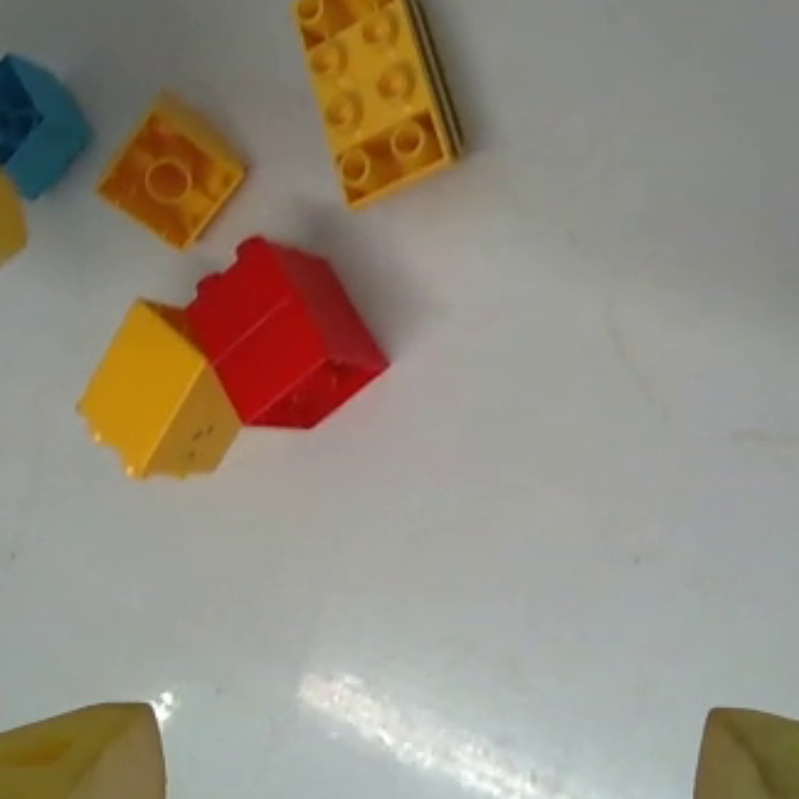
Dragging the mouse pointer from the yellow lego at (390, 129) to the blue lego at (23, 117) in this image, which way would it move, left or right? left
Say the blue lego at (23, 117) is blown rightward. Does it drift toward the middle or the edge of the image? the middle
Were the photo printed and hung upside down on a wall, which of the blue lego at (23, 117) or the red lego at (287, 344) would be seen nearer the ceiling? the red lego
